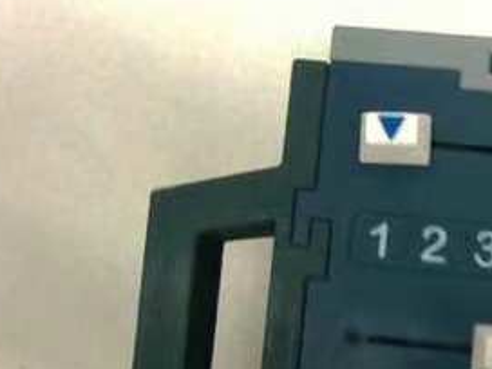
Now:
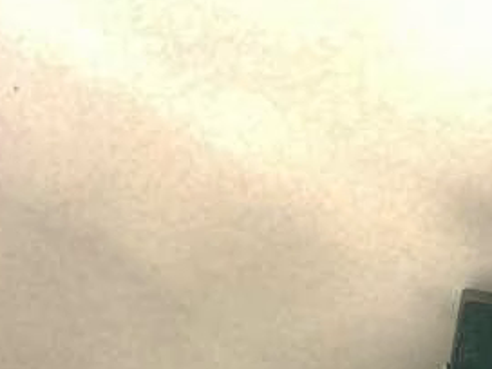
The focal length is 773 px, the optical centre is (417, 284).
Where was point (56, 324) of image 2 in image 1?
[4, 188]
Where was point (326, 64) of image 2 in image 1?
out of view
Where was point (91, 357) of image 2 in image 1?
[34, 212]
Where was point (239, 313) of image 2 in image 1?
[154, 166]
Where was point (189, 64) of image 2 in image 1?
out of view
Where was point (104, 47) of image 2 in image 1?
out of view
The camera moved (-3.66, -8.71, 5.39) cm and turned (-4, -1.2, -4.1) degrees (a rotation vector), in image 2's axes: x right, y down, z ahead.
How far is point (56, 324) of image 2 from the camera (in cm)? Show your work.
In image 1: (4, 188)
Lens distortion: small
Without the rotation = (4, 188) rotated by (4, 1.2, 4.1) degrees = (29, 105)
Disparity in y = 105 - 324 = -219 px
Pixels from centre = 105 - 284 = -179 px
Depth = (focal length * move down - pixels from centre * move ahead) / disparity = (773 * (-8.71) - (-179) * 5.39) / (-219) = (-6732.83 - (-964.81)) / (-219) = -5768.02 / (-219) = 26.3 cm
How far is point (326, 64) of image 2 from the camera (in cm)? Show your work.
In image 1: out of view, so can't triangulate
Depth by eye ≈ 25.3 cm
